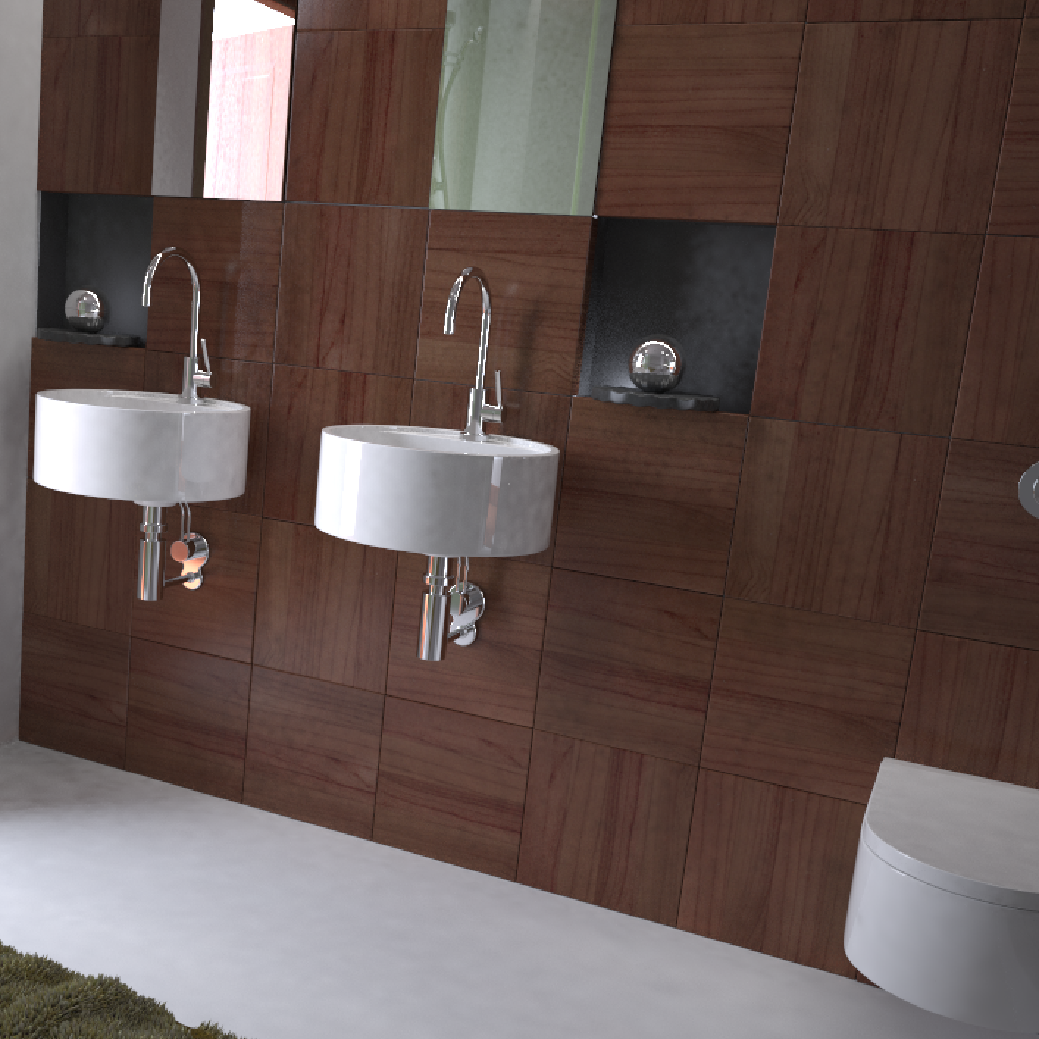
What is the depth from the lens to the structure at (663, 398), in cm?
230.2
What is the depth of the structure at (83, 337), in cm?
285.4
